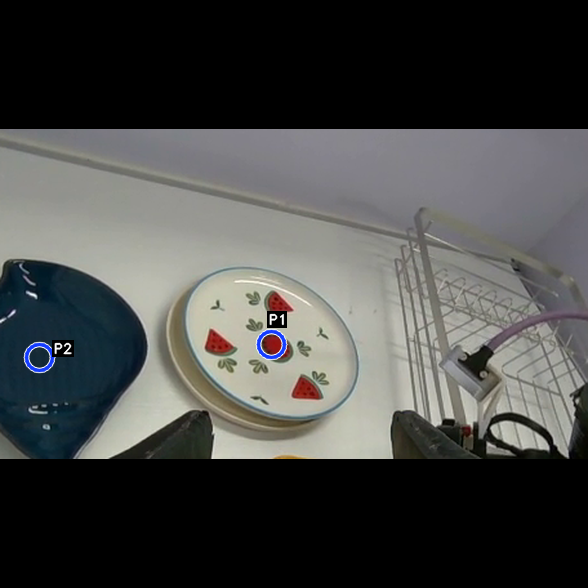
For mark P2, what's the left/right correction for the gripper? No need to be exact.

left: 227mm

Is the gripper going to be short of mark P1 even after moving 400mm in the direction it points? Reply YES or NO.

NO

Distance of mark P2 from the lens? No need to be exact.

approx. 417mm

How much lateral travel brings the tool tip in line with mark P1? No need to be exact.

left: 46mm

